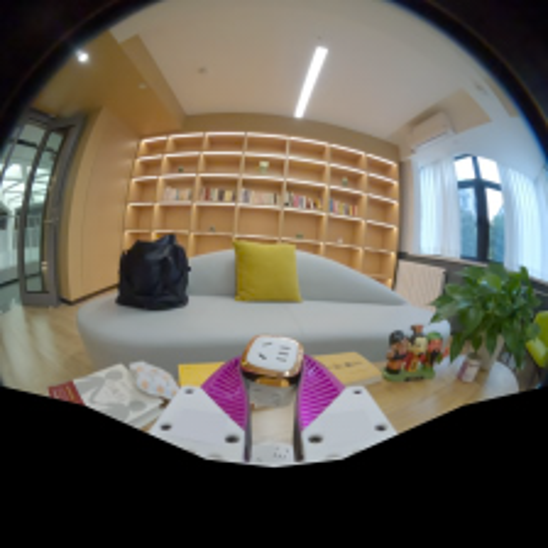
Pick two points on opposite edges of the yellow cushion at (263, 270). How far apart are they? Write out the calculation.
Physical size ≈ 34.0 cm
Opposite edges: (238, 270), (294, 270)
Size in the image = 294 - 238 = 56 px
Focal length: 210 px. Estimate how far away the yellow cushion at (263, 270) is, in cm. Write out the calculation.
Distance = focal length × physical size / size in the image = 210 × 34.0 / 56 = 127.5 cm
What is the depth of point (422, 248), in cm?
265.2
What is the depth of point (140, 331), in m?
0.65
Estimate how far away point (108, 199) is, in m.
1.87
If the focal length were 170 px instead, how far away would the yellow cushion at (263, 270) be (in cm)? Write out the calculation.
Distance = focal length × physical size / size in the image = 170 × 34.0 / 56 = 103.2 cm
